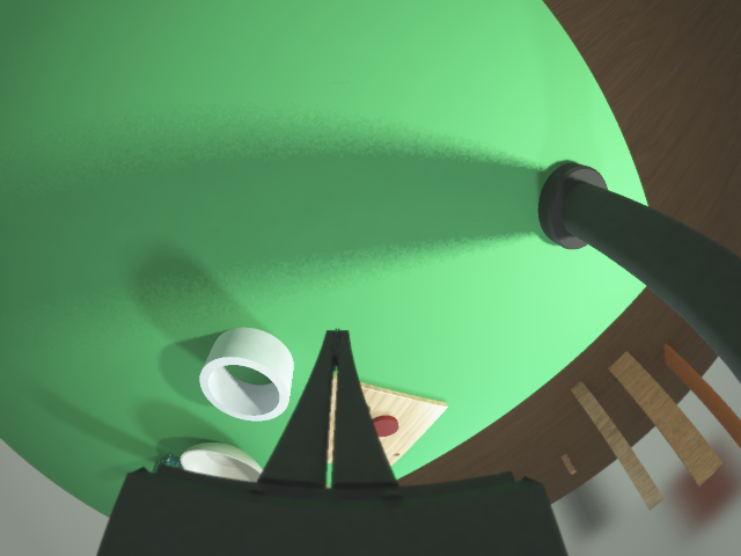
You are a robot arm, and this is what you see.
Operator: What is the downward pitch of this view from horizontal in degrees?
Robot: 63
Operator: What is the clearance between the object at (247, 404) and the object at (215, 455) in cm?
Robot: 11
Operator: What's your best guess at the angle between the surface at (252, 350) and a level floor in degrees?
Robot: 90
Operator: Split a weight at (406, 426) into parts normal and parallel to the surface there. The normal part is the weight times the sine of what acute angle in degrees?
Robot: 90
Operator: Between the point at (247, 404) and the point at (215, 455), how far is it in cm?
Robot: 20
